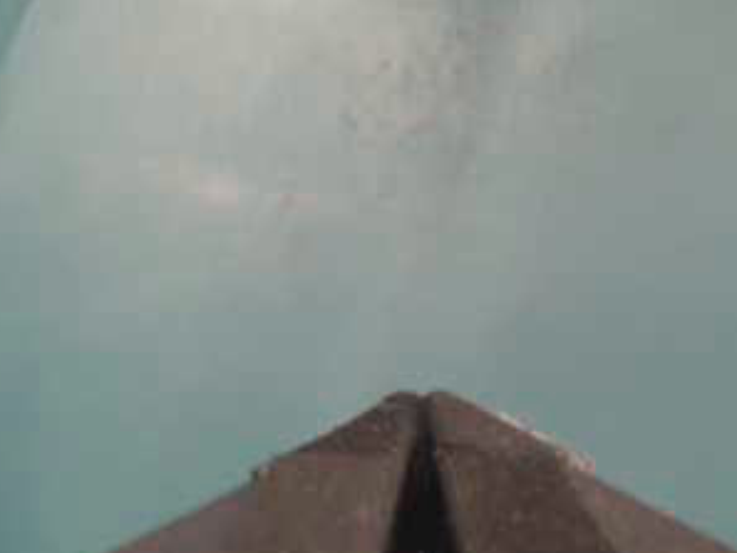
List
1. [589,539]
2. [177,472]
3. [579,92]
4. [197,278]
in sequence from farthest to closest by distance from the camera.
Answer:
1. [579,92]
2. [197,278]
3. [177,472]
4. [589,539]

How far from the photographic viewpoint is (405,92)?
31.8 centimetres

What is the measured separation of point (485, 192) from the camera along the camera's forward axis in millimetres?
305

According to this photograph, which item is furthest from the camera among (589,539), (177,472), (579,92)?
(579,92)

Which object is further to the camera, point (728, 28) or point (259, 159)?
point (728, 28)

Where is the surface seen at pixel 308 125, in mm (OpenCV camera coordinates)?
(-12, -30, 312)

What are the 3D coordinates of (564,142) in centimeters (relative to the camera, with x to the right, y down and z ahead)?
(3.9, -2.6, 31.3)

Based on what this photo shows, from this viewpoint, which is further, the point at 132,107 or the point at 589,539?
the point at 132,107

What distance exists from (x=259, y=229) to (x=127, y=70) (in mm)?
46

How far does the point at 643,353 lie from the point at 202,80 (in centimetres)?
10.3

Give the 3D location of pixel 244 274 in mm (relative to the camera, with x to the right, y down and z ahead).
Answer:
(-23, 0, 291)

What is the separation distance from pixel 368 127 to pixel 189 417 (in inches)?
2.87

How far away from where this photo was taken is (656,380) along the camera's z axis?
28.4cm

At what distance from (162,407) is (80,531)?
27 mm

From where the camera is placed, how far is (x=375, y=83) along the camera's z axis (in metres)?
0.32

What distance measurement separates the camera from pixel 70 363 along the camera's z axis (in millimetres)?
279

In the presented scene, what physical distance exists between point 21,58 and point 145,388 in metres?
0.08

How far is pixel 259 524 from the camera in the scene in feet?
0.34

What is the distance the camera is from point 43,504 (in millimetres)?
264

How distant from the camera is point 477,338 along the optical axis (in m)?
0.29

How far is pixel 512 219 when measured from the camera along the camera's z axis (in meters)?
0.30

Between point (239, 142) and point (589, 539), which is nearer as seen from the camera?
point (589, 539)

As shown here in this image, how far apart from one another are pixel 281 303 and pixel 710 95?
0.328ft
